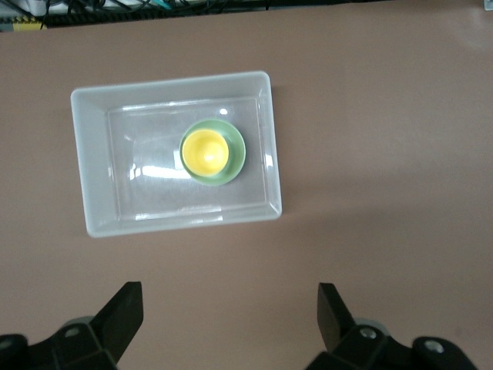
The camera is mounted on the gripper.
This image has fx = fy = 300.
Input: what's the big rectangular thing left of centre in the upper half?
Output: whitish plastic bin
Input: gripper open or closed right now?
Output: open, fingers wide apart
Input: Give me the range from the camera to the bowl @ [235, 154].
Output: 0.534 meters, roughly.
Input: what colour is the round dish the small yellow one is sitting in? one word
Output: green
